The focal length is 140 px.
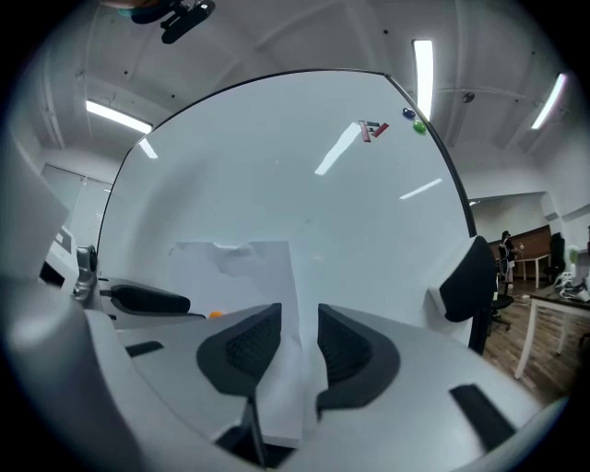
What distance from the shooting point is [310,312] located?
14.3cm

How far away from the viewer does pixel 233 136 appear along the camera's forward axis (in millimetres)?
224

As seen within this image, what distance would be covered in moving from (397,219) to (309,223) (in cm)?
11.3

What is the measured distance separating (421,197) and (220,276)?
0.296 m

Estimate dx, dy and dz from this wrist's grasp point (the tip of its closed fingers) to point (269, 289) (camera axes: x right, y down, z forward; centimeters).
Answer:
(-2.5, 1.0, 4.8)

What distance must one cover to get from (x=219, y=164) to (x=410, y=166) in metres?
0.314

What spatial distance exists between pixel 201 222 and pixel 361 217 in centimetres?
22.7

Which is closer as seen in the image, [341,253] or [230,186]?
[341,253]

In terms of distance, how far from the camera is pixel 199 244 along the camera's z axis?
181mm

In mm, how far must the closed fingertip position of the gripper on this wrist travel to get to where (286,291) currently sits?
47

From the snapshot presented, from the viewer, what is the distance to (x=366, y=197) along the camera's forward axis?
164 mm

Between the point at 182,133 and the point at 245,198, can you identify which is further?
the point at 182,133

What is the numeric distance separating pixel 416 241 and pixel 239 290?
230 millimetres

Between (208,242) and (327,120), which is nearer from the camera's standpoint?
(208,242)

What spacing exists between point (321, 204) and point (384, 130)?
0.192m

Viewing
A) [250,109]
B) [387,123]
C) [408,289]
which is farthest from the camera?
[250,109]

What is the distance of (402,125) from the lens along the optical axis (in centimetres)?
18.6

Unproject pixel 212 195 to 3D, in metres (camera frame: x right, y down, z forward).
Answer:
(-0.134, -0.063, 0.197)

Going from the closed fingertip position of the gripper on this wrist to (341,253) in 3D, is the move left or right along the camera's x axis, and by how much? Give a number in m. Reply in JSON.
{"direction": "right", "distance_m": 0.058}

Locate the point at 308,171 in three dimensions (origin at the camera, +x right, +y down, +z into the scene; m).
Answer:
(0.016, -0.088, 0.182)

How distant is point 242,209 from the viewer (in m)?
0.183

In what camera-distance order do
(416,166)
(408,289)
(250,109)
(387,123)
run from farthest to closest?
1. (250,109)
2. (387,123)
3. (416,166)
4. (408,289)

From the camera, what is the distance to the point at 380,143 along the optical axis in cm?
18.1

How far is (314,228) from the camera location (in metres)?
0.164

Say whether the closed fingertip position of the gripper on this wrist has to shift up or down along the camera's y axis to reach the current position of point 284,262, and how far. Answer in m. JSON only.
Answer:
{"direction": "up", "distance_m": 0.022}

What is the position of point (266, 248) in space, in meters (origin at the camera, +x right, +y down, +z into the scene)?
(-0.037, 0.016, 0.166)

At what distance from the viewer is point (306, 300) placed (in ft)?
0.483
